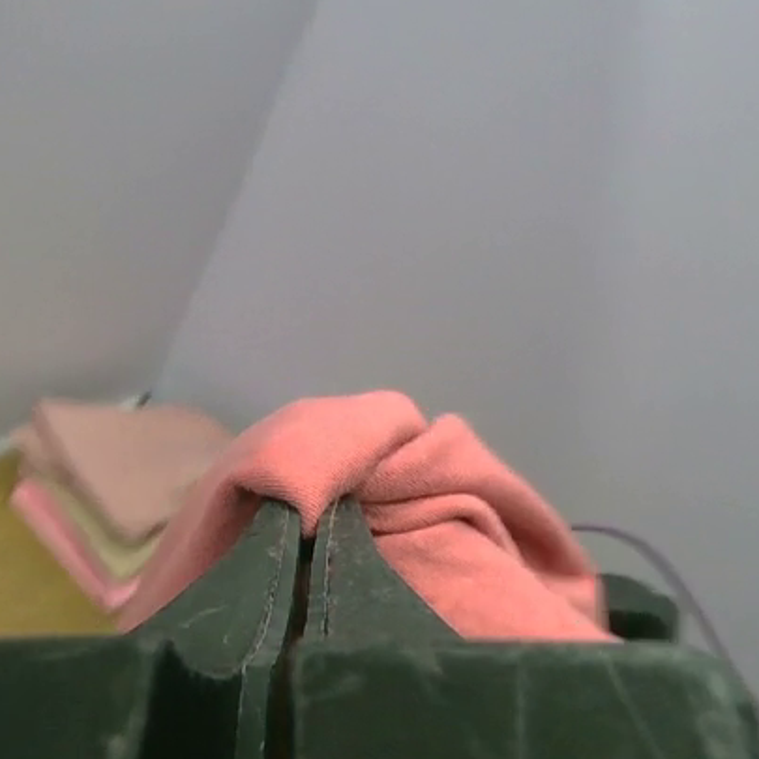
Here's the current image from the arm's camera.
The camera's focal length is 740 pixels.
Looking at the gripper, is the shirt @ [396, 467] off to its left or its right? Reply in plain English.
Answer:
Horizontally, the shirt @ [396, 467] is offset from the gripper to the right.
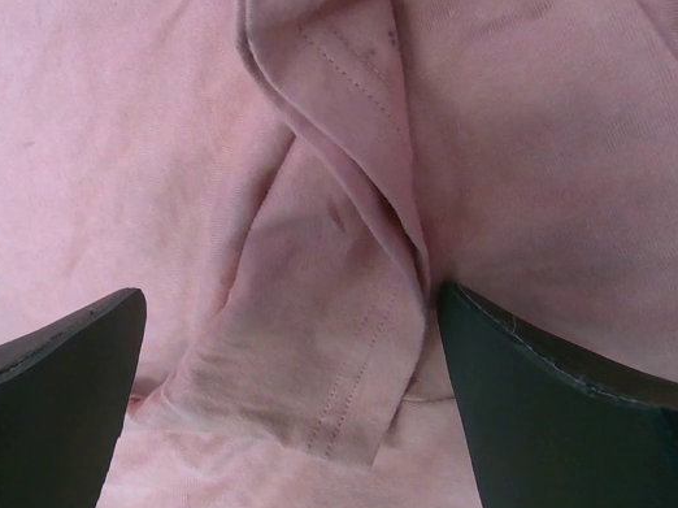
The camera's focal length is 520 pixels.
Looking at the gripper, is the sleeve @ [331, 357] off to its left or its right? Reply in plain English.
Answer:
Horizontally, the sleeve @ [331, 357] is offset from the gripper to the right.
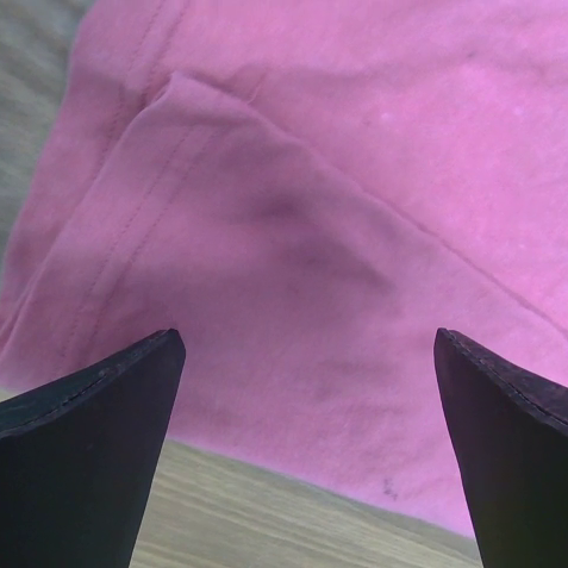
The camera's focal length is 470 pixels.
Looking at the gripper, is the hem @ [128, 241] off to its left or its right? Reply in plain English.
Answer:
Horizontally, the hem @ [128, 241] is offset from the gripper to the left.
